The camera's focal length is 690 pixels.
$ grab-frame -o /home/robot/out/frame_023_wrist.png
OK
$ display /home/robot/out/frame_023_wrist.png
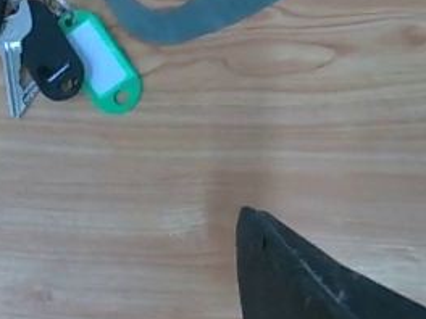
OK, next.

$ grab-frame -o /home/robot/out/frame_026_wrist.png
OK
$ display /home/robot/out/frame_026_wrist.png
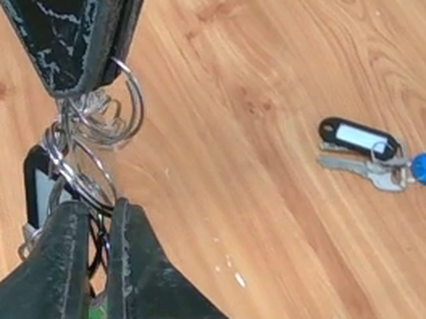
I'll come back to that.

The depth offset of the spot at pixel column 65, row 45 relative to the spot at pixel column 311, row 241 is -27.5 cm.
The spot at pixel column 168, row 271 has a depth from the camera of 10.3 cm.
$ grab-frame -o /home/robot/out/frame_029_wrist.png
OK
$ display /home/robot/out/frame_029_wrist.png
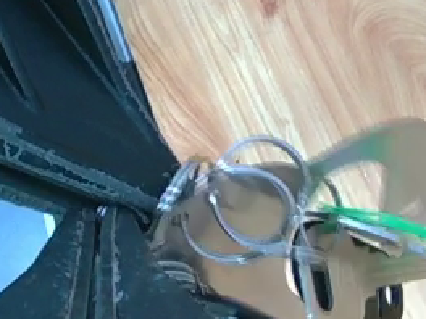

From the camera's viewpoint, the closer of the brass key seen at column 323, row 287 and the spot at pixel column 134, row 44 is the brass key seen at column 323, row 287.
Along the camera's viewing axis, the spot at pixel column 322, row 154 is 42.4 cm out.
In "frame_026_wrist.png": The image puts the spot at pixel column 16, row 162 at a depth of 41.4 cm.
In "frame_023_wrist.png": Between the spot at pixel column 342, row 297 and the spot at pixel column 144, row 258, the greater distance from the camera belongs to the spot at pixel column 144, row 258.
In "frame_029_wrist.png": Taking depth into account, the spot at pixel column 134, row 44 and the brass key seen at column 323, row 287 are 39.6 cm apart.
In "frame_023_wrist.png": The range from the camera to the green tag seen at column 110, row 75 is 28.5 cm.
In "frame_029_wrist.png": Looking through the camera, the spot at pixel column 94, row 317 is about 8.7 cm away.
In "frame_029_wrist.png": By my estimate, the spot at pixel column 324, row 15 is 44.4 cm from the camera.
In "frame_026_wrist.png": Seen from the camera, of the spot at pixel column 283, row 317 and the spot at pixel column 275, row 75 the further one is the spot at pixel column 275, row 75.
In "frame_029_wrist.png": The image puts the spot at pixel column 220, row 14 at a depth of 49.6 cm.
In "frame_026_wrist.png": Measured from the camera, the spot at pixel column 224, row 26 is 50.1 cm away.
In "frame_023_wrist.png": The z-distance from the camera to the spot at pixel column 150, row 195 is 28.6 cm.
